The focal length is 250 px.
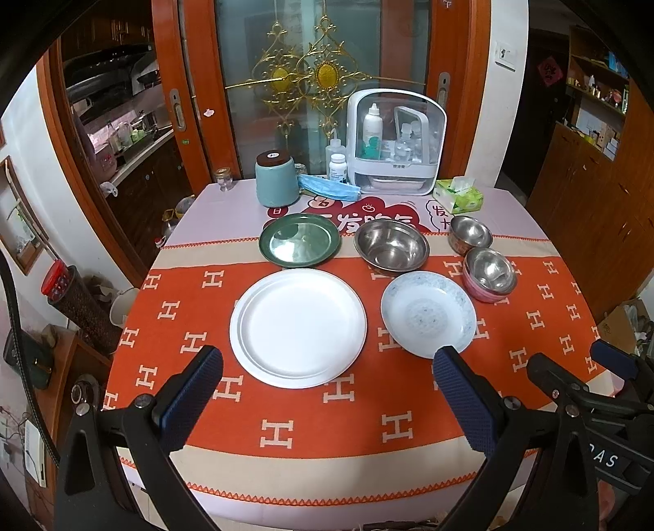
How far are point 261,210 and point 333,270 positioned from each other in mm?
288

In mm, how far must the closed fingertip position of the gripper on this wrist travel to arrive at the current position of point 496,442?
97

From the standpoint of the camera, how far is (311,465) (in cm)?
27.1

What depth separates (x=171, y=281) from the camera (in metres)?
0.488

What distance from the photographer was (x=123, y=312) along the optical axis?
115.1cm

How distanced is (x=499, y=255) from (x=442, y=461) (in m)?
0.407

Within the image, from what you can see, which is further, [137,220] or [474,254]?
[137,220]

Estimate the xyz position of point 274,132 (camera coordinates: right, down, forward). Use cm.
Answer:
(-16.5, -46.3, 70.0)

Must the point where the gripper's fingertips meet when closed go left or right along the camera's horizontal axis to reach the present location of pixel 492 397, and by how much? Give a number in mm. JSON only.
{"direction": "right", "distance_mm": 61}

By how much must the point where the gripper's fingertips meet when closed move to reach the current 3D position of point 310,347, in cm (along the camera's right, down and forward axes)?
(-2.3, 7.8, 25.8)

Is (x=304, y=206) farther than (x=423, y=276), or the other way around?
(x=304, y=206)

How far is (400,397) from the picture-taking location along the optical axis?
1.100 ft

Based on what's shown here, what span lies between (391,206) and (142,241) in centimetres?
143.1

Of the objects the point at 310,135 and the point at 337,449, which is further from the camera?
the point at 310,135

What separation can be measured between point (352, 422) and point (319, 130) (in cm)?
77.0

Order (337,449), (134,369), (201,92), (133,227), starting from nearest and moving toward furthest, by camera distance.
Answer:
(337,449) → (134,369) → (201,92) → (133,227)

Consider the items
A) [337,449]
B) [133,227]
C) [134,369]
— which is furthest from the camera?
[133,227]

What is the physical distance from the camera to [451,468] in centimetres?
25.1

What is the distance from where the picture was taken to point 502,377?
33.4 centimetres

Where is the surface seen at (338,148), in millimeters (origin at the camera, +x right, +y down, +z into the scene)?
(39, -373, 663)

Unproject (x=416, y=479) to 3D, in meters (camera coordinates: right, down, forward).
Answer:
(0.127, 0.284, 0.249)

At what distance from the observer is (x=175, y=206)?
1617 millimetres

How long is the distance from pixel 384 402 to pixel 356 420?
0.163ft

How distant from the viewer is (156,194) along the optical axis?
1.356m

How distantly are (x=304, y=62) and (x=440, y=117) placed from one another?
1.337 feet

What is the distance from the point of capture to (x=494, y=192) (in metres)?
0.736

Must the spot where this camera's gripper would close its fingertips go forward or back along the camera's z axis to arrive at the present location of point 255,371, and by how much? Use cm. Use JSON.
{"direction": "forward", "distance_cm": 21.7}
